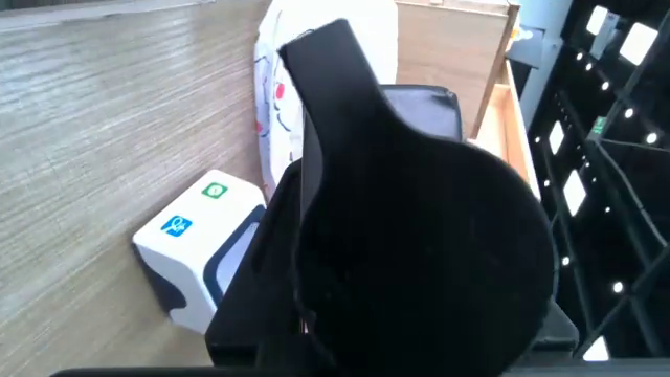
Input: How far from the camera would you say pixel <206, 251> is in millimeters?
Output: 241 millimetres
Input: What depth does the camera see pixel <219, 88> at in millimeters?
Output: 286 millimetres
Input: Depth estimate for pixel <245, 65>, please. (in millimeters)
Output: 312 millimetres
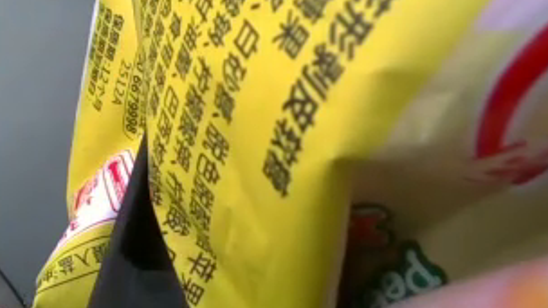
Input: How far from the camera would you say pixel <9, 301> is in millimeters?
Output: 901 millimetres
Input: What depth does the camera see pixel <47, 240> at in millimeters?
Output: 1114 millimetres
Input: Depth estimate for pixel <9, 47>, please. (in millimeters)
Output: 1368 millimetres
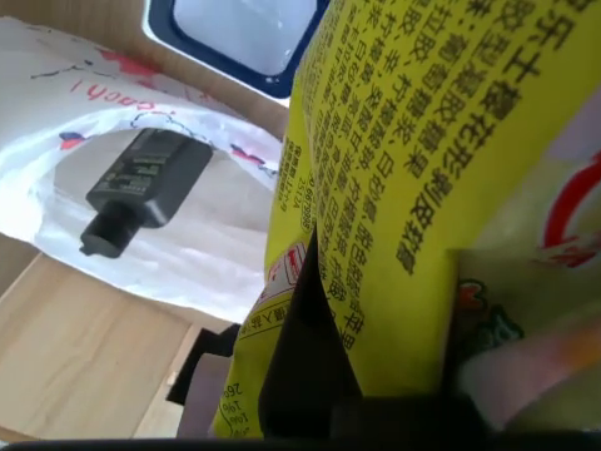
Input: How far from the camera would you say the scanner located at <233, 35> is in millimeters?
Output: 224 millimetres
Input: What depth does the camera see the shopping bag located at <103, 188> at in millimeters?
Output: 348 millimetres
Input: Depth estimate for pixel <79, 23>, please. (in millimeters)
Output: 338 millimetres
